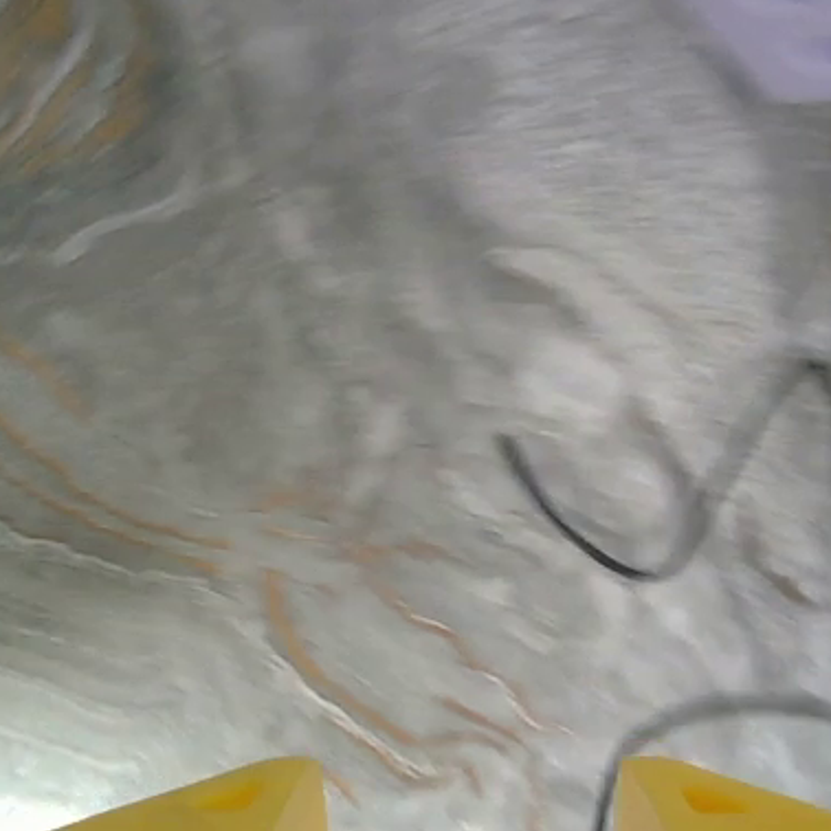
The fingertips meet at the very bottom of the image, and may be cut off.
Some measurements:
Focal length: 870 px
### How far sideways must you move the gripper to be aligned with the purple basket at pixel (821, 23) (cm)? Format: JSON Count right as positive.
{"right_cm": 5.1}

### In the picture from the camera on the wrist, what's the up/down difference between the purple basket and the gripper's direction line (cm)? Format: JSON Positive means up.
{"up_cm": 7.8}

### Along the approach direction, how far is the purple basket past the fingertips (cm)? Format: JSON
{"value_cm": 7.3}

